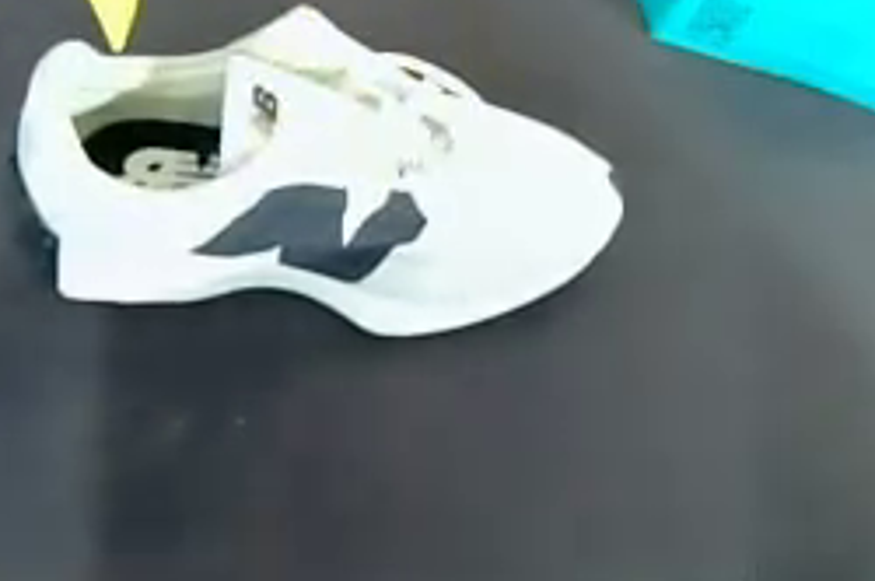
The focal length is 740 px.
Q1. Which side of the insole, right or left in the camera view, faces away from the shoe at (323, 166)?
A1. left

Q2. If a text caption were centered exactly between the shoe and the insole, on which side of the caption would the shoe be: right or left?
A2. right

